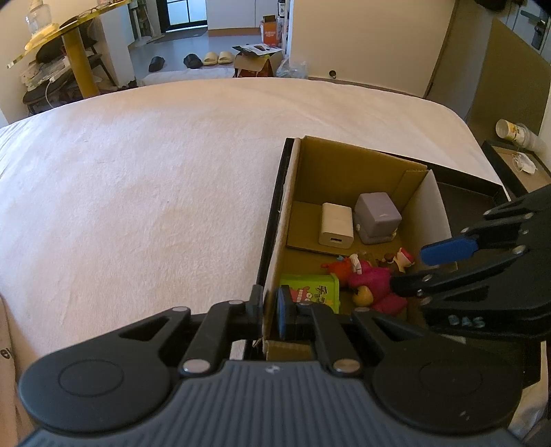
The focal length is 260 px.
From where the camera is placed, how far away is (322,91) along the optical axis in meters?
0.505

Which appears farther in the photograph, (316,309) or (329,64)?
(329,64)

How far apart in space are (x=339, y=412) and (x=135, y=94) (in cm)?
70.6

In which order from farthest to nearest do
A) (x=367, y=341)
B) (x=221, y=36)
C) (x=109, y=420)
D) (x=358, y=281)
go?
(x=221, y=36), (x=358, y=281), (x=367, y=341), (x=109, y=420)

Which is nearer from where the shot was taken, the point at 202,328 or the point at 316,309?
the point at 202,328

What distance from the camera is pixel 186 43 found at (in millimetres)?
1930

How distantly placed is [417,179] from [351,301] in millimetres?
157

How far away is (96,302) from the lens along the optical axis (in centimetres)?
24.9

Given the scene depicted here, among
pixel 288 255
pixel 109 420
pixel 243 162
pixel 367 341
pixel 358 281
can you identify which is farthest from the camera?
pixel 243 162

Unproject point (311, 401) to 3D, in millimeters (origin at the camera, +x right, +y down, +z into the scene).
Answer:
(9, 38, 47)

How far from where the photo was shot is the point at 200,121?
435 millimetres

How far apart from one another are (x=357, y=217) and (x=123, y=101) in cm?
59.6

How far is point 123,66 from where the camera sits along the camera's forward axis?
1.291 metres

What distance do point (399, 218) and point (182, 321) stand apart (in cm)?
25.1

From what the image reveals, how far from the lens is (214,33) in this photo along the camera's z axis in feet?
6.567

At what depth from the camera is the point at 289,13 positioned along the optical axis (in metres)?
1.097

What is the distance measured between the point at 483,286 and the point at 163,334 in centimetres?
12.8

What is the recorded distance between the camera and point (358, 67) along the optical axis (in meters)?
1.271

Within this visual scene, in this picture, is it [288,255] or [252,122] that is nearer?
[288,255]

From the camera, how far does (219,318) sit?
0.088 meters

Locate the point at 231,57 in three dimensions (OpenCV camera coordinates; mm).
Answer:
(-300, -1276, 1553)

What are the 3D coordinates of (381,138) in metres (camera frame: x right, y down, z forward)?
(0.202, -0.172, 0.422)

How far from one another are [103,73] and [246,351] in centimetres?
180.9
